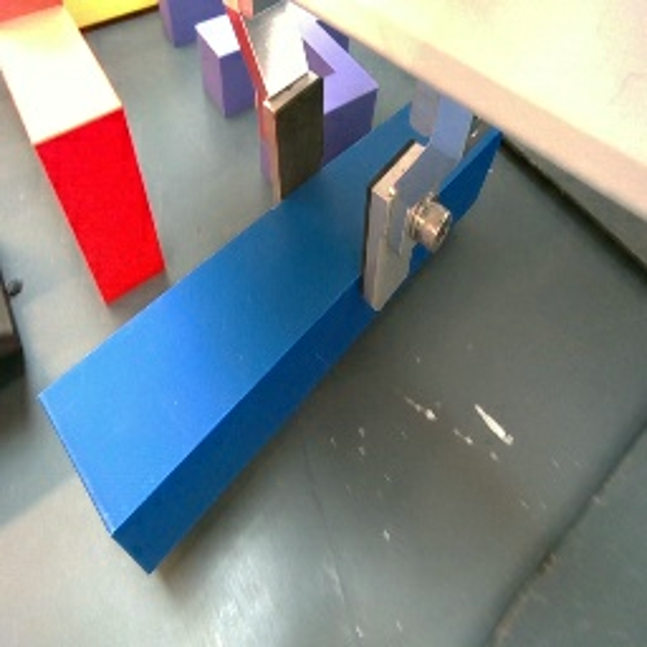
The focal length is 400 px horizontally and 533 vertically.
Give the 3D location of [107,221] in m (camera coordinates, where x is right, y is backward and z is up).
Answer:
(-0.084, -0.158, 0.031)

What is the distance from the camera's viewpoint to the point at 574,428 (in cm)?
17.1

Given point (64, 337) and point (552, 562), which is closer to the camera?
point (552, 562)

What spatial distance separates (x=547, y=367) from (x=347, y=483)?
0.347 feet

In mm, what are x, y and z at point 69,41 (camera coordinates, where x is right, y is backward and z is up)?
(-96, -151, 82)

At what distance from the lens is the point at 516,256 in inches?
8.41

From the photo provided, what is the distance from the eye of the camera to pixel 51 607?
12.9cm

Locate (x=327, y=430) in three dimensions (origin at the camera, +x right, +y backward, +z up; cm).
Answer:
(0.5, -16.2, -3.3)

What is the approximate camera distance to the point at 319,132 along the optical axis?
14.9 cm

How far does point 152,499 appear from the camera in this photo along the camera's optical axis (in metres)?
0.090

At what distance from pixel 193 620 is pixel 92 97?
0.459ft

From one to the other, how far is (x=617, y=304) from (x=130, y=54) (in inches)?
12.66

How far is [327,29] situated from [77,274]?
192 millimetres

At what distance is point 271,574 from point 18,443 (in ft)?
0.344

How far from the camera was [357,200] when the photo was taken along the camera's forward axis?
0.140 meters

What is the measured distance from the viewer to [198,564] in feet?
0.451

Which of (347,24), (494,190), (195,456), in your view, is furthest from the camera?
(494,190)

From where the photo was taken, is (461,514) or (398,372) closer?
(461,514)

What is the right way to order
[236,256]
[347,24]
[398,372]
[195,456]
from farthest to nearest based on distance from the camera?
[398,372], [236,256], [195,456], [347,24]

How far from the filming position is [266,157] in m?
0.215

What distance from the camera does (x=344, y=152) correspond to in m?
0.153

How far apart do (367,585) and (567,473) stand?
92mm

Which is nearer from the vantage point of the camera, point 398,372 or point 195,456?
point 195,456
